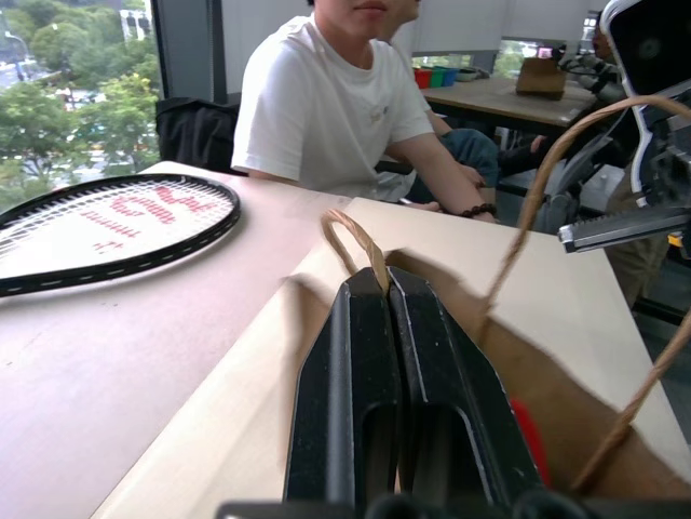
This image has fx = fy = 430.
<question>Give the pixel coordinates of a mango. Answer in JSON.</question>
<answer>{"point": null}</answer>
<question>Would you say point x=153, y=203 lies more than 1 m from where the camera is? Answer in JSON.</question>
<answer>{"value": false}</answer>
